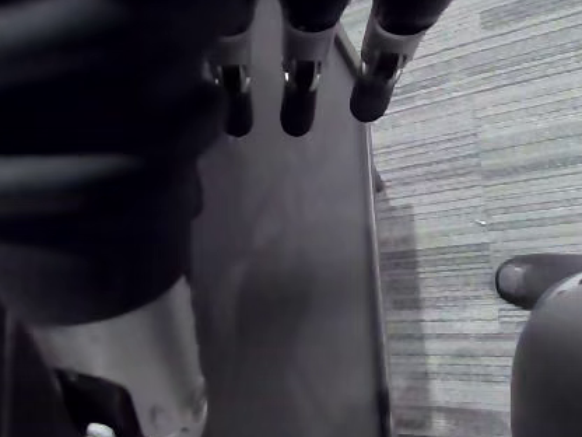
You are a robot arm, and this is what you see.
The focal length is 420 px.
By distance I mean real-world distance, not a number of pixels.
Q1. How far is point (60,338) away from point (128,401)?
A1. approximately 1.5 cm

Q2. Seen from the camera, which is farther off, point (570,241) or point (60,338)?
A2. point (570,241)

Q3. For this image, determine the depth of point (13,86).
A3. approximately 4.4 cm

